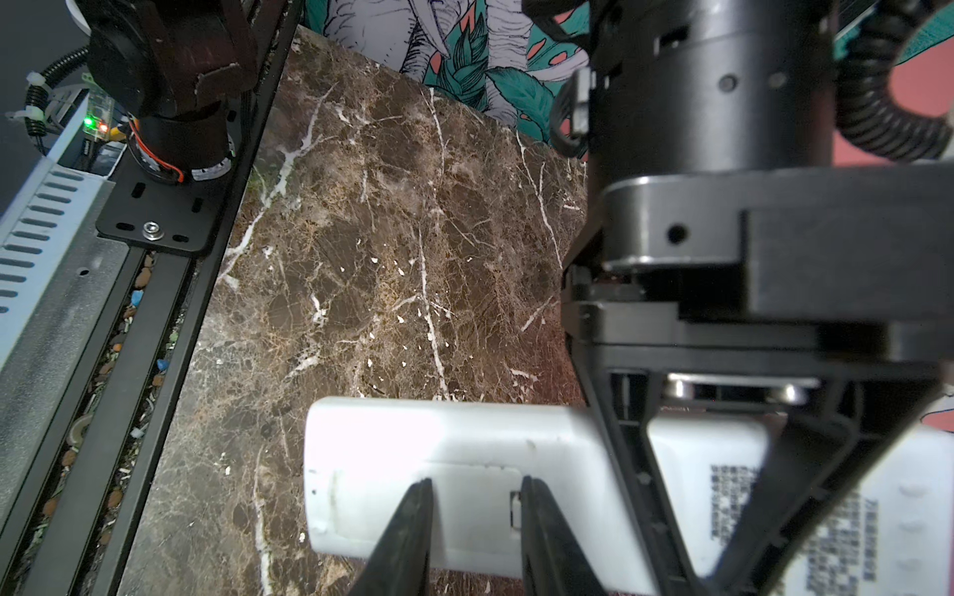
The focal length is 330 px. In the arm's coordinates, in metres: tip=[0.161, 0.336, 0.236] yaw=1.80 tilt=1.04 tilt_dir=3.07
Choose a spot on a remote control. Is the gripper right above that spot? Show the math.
Remote control: at (386, 443)
Spot straight below the gripper: (465, 500)
Gap right in the image ≈ -0.021 m
Gap up in the image ≈ 0.014 m
Image right, in the arm's axes = (cos(yaw), sin(yaw)) = (cos(1.80), sin(1.80)) = (-0.227, 0.974)
Image up, in the arm's axes = (-sin(yaw), cos(yaw)) = (-0.974, -0.227)
Move = gap right × image right + gap up × image up = -0.021 × (-0.227, 0.974) + 0.014 × (-0.974, -0.227) = (-0.009, -0.024) m
Goal = tip + move = (0.161, 0.336) + (-0.009, -0.024) = (0.152, 0.312) m
Distance to move = √((-0.009)² + (-0.024)²) = 0.026 m
Lined up (within 0.02 m)? 0.026 ≥ 0.02, so no
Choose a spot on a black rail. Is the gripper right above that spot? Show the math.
Black rail: at (154, 288)
Spot straight below the gripper: (465, 500)
Gap right in the image ≈ -0.170 m
Gap up in the image ≈ 0.142 m
Image right, in the arm's axes = (cos(yaw), sin(yaw)) = (cos(1.80), sin(1.80)) = (-0.227, 0.974)
Image up, in the arm's axes = (-sin(yaw), cos(yaw)) = (-0.974, -0.227)
Move = gap right × image right + gap up × image up = -0.170 × (-0.227, 0.974) + 0.142 × (-0.974, -0.227) = (-0.100, -0.198) m
Goal = tip + move = (0.161, 0.336) + (-0.100, -0.198) = (0.061, 0.138) m
Distance to move = √((-0.100)² + (-0.198)²) = 0.222 m
Lined up (within 0.02 m)? 0.222 ≥ 0.02, so no
